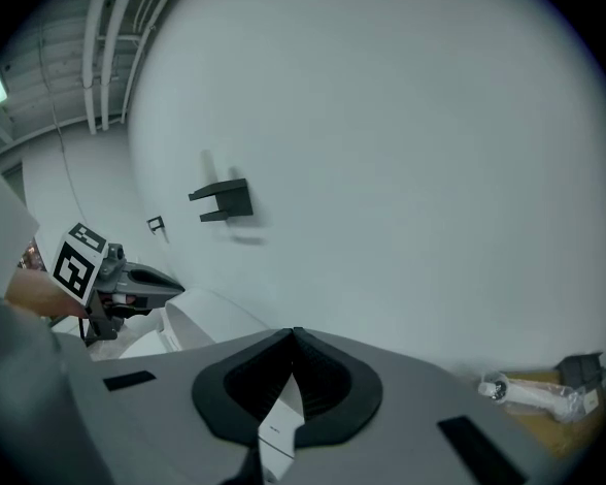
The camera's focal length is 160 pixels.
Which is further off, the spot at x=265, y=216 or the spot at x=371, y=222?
The spot at x=265, y=216.
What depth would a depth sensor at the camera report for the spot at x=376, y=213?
24.8 cm.
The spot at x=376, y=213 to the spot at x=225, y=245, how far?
50.5 cm.
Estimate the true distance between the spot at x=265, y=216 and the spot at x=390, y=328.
40.3 cm.
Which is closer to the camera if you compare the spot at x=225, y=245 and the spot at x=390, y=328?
The spot at x=390, y=328.
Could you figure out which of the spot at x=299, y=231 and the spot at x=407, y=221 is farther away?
The spot at x=299, y=231.
